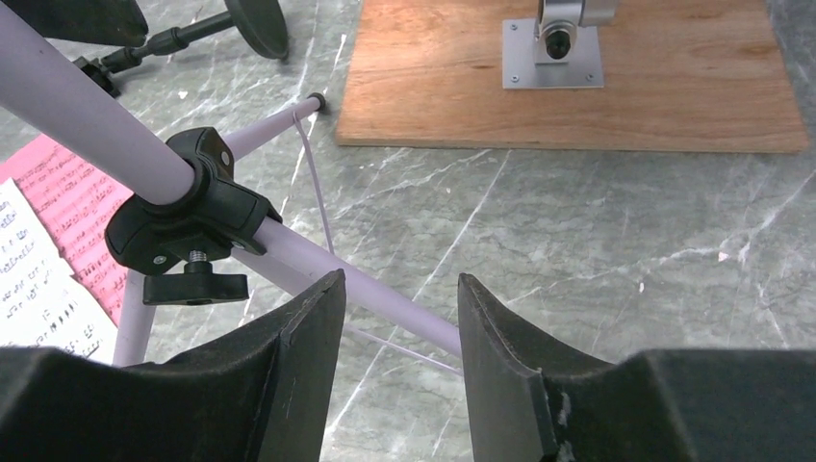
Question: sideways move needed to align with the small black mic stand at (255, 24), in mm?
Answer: The horizontal offset in the image from the tool tip to the small black mic stand at (255, 24) is 165 millimeters left.

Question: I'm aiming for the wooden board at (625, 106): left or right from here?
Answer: Aligning the TCP with the wooden board at (625, 106) requires a shift to the right.

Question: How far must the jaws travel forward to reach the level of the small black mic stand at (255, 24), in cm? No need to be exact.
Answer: The gripper's remaining advance to be level with the small black mic stand at (255, 24) is 37 centimeters.

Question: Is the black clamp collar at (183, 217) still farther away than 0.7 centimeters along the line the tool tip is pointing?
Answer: Yes

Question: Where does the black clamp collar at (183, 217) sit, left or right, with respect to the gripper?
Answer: In the photo, the black clamp collar at (183, 217) is found to the left of the gripper.

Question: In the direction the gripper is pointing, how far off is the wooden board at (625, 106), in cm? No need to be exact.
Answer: The remaining forward travel before the fingers are even with the wooden board at (625, 106) is 27 centimeters.

